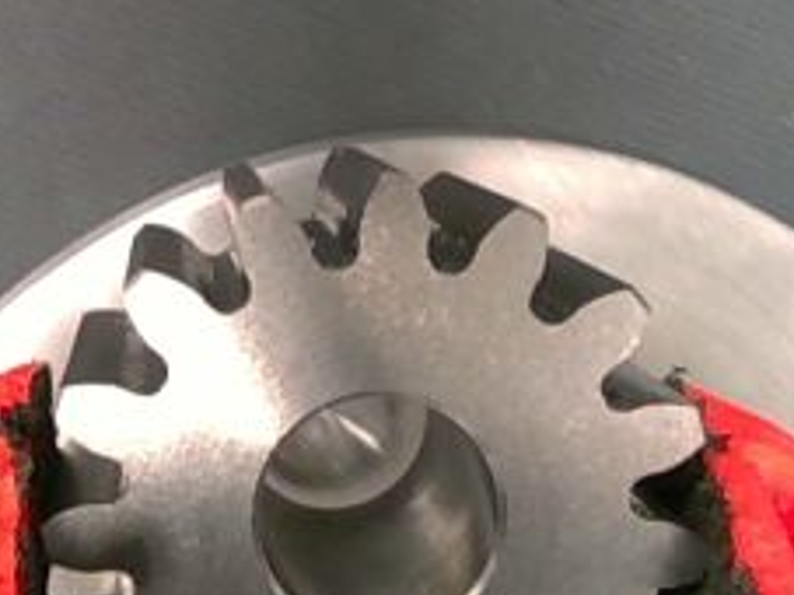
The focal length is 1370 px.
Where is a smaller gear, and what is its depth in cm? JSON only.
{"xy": [365, 512], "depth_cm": 9.2}
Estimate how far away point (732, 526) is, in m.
0.079
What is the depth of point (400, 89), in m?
0.145
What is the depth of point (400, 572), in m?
0.088
